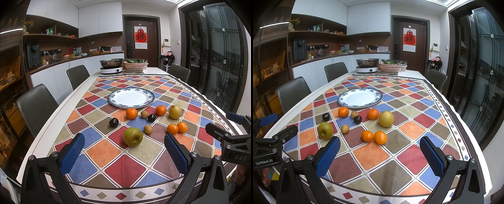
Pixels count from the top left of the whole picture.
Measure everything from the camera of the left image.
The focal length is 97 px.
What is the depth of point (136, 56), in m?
2.328
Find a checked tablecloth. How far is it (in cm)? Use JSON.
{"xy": [125, 163], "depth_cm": 19.4}
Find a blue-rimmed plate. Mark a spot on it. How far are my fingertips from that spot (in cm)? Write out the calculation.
Where the fingertips would meet: at (124, 131), depth ≈ 13.1 cm
Blue-rimmed plate: at (131, 97), depth ≈ 46.5 cm
Ahead = object depth - fingertip depth = 46.5 - 13.1 = 33.4 cm
Right of the fingertips ≈ 3.3 cm
Down from the fingertips ≈ -7.7 cm
Straight-line distance = √(ahead² + right² + down²) = √(33.4² + 3.3² + (-7.7)²) = 34.4 cm
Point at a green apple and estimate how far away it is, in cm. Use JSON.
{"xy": [133, 136], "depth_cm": 21.6}
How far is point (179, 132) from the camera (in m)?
0.255
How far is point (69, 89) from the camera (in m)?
1.287
